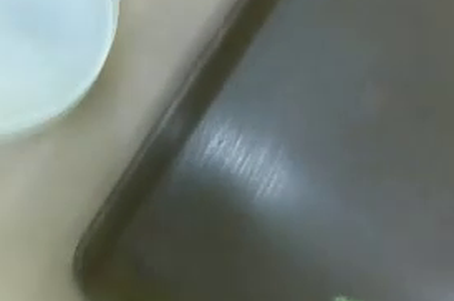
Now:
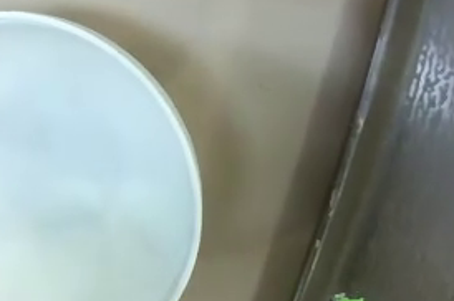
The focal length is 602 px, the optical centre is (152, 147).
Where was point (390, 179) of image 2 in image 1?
[226, 105]
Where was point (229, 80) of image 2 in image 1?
[141, 8]
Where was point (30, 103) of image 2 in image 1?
out of view
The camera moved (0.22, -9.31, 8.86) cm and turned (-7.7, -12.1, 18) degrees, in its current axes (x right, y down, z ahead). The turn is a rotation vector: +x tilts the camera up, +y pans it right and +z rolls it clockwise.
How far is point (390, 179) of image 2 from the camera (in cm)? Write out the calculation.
In image 1: (226, 105)
Lens distortion: too large to triangulate
Estimated depth ≈ 19.9 cm
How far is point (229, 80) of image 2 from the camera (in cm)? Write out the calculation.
In image 1: (141, 8)
Lens distortion: small
Corrected for the turn = (141, 8) rotated by (7.7, 12.1, -18) degrees = (211, -91)
Disparity in y = -91 - 80 = -171 px
Pixels from centre = -91 - 147 = -238 px
Depth = (focal length * move down - pixels from centre * move ahead) / disparity = (602 * (-9.31) - (-238) * 8.86) / (-171) = (-5604.62 - (-2108.68)) / (-171) = -3495.94 / (-171) = 20.4 cm
